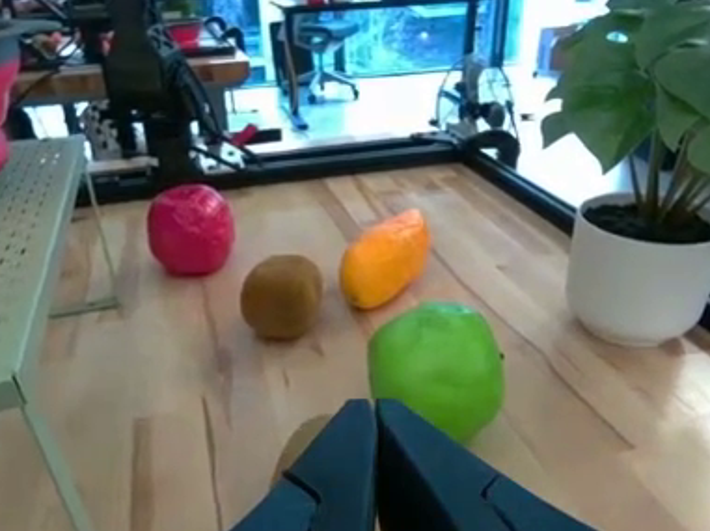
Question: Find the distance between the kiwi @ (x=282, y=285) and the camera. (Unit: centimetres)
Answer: ~42.2 centimetres

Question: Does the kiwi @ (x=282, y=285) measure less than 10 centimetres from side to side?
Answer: Yes

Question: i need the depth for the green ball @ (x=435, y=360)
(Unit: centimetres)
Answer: ~31.0 centimetres

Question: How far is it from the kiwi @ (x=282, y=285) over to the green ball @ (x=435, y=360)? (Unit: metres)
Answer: ~0.149 metres

